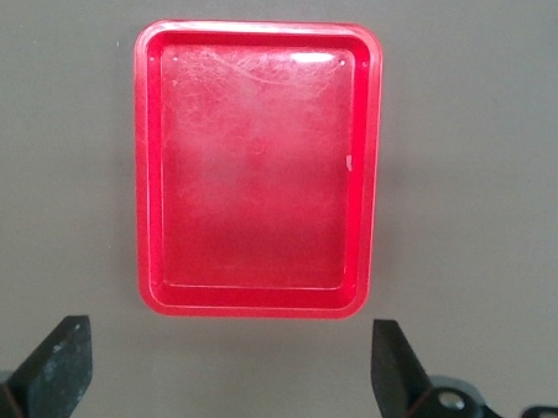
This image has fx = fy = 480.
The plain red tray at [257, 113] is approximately 26.7 centimetres in width.
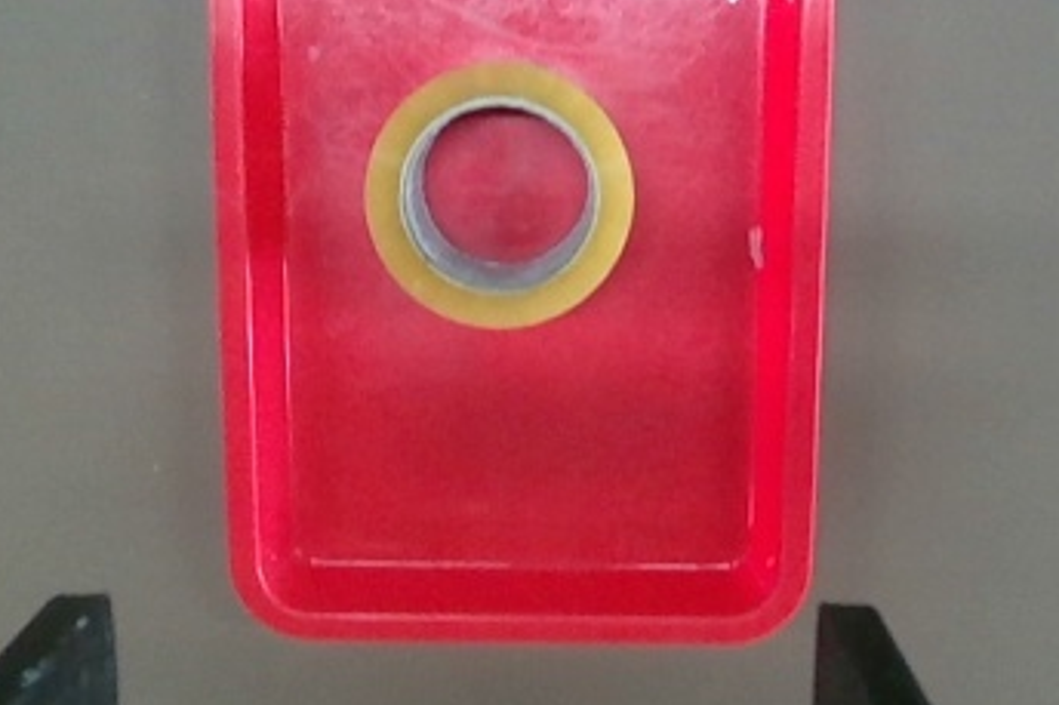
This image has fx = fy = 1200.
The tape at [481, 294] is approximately 11.1 centimetres in width.
